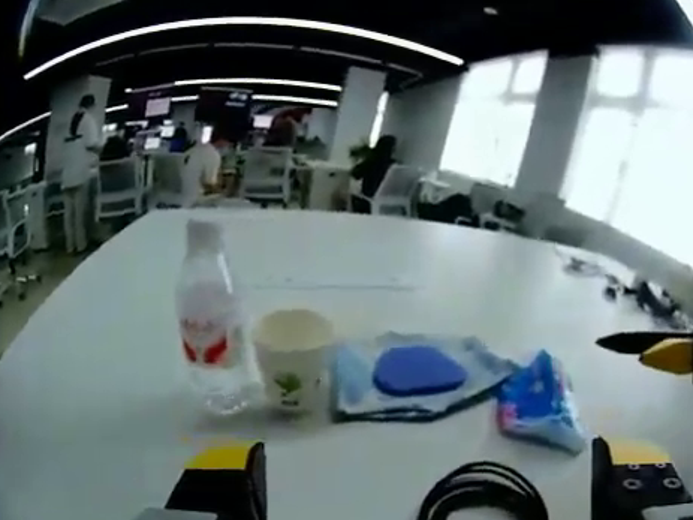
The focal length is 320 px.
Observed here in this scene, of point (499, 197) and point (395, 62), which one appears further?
point (395, 62)

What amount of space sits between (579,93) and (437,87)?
2.888 meters

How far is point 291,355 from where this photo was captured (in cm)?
24.4

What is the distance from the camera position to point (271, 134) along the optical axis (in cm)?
510.0

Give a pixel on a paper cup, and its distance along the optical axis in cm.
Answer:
(291, 363), 24.8 cm

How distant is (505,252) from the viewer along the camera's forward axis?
950mm

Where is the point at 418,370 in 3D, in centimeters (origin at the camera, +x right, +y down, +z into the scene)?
(7.9, 12.4, 33.4)

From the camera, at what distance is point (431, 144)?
15.076 feet

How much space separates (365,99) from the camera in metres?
5.125

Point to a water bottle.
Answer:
(208, 322)

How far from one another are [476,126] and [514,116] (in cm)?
67.2

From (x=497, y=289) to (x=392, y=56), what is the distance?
5.180 m

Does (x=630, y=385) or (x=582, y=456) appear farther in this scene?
(x=630, y=385)

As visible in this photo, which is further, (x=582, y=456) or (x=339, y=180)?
(x=339, y=180)

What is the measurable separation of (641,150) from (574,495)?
2.626m

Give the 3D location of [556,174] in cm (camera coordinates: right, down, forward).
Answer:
(186.4, -87.6, 240.9)

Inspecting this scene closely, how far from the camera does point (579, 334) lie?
0.474 meters

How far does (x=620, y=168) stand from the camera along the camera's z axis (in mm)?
1731

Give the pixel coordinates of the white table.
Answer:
[89, 420]

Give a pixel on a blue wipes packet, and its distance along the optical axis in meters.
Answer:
(541, 405), 0.270 meters

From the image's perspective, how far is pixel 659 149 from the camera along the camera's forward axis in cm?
136.5
